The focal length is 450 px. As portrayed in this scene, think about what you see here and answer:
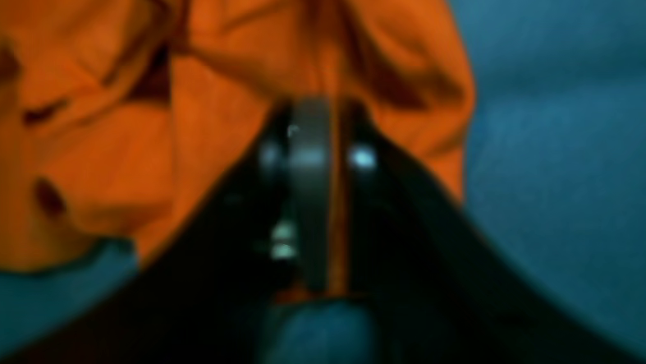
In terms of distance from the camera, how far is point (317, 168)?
0.09 metres

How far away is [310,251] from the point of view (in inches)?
3.90

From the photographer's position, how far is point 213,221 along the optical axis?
0.255ft

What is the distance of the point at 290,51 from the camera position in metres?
0.13

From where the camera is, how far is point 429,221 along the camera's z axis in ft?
0.24

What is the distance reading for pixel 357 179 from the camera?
0.299 ft

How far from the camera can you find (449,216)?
0.249ft

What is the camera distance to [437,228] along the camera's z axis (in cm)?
7.3

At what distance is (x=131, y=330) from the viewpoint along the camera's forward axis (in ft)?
0.18
